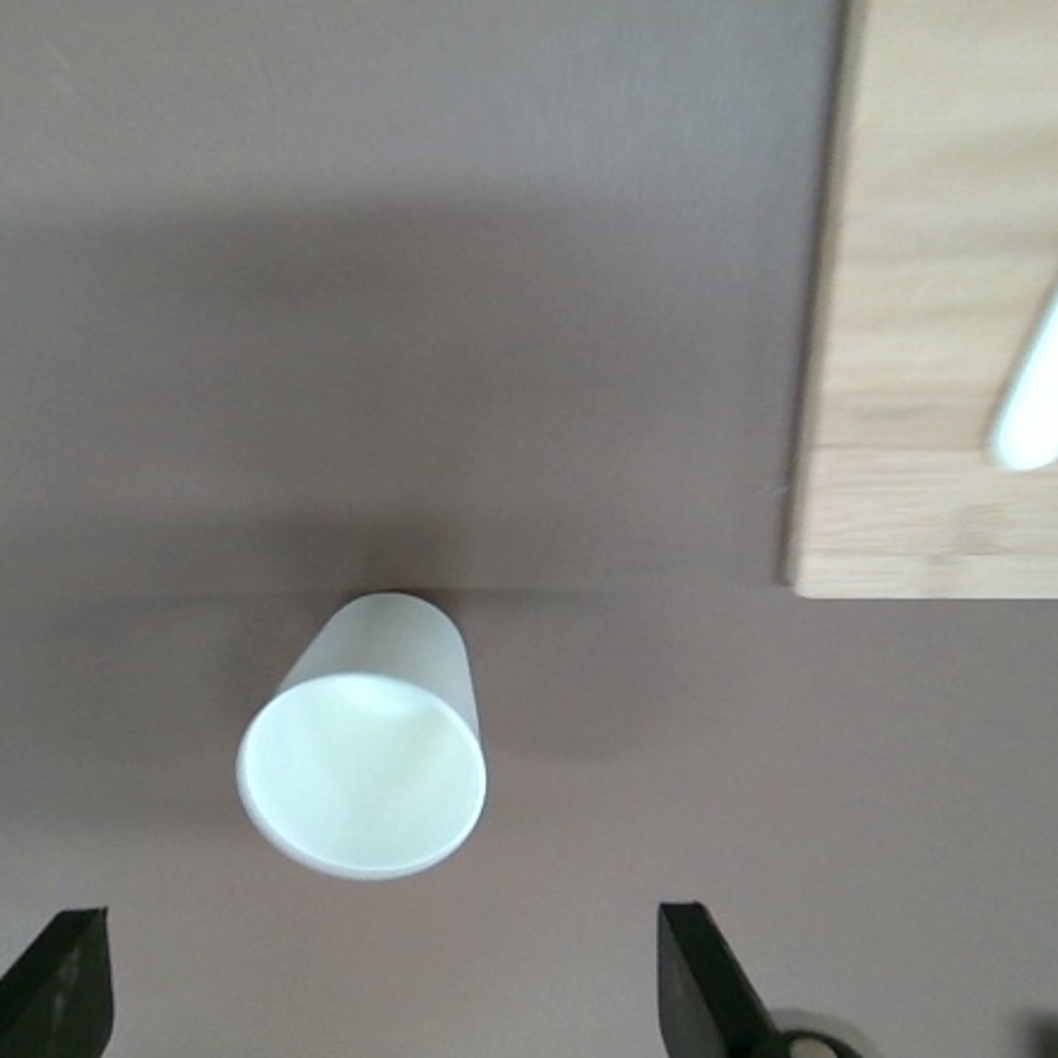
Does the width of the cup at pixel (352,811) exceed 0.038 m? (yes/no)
Yes.
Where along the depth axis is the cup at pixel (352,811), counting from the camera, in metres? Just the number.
0.321
